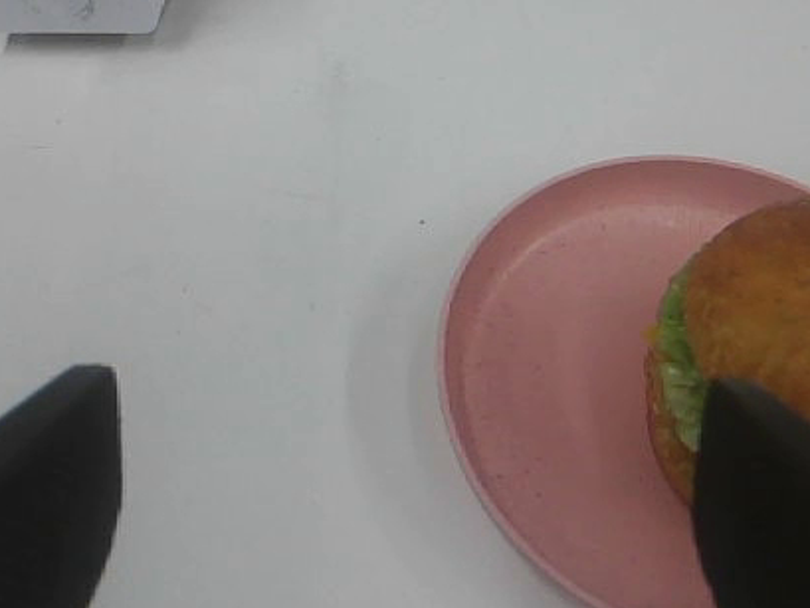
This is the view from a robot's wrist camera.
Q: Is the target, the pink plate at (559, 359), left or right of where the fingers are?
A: right
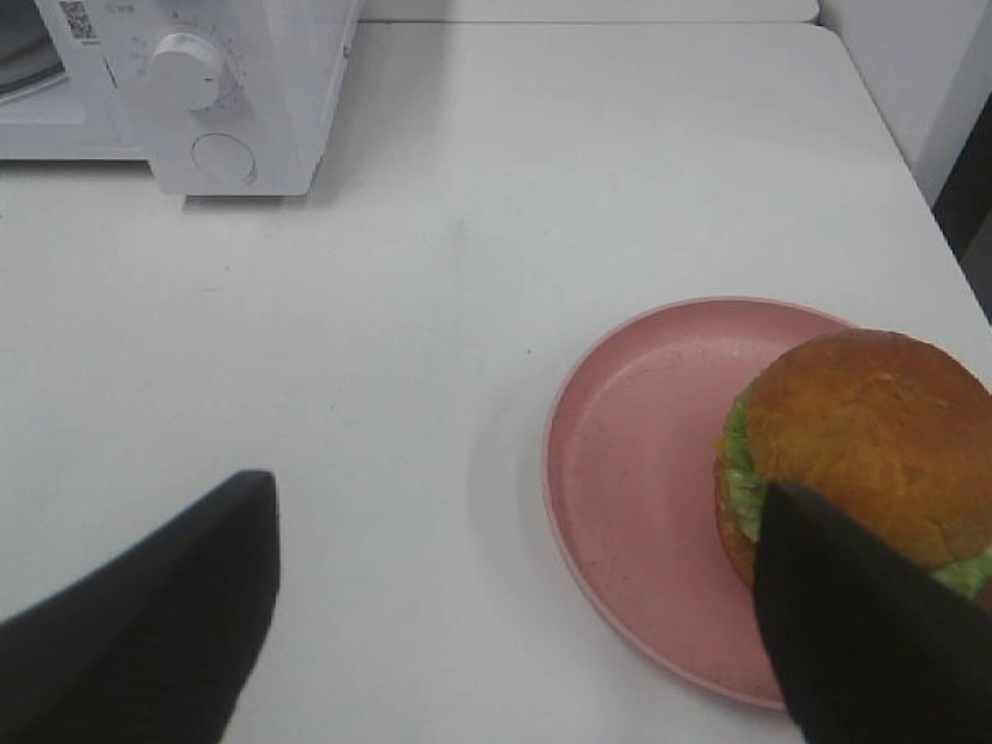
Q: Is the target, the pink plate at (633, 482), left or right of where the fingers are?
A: right
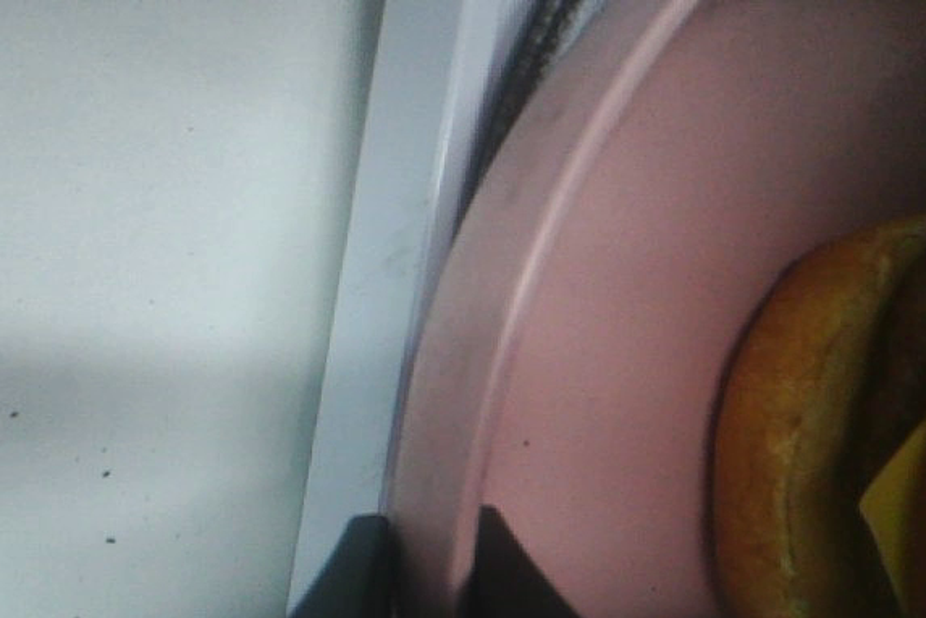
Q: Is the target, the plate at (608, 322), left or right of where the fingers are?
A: right
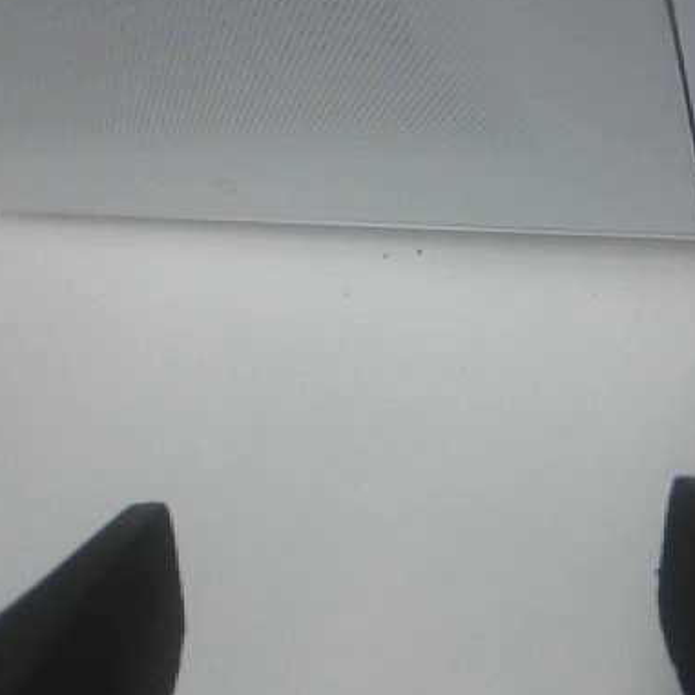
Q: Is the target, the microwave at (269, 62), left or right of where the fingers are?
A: left
